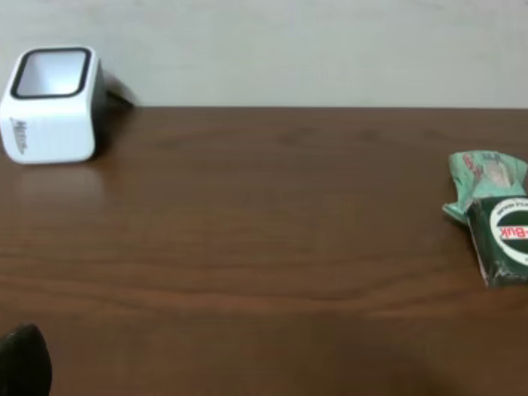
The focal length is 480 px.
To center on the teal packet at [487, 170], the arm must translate right.
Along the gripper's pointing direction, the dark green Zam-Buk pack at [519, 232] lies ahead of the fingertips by 227 mm.
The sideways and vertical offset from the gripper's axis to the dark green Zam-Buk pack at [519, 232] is 168 mm right and 105 mm down.
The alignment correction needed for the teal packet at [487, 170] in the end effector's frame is 176 mm right and 95 mm down.
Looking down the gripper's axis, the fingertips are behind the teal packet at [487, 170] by 317 mm.
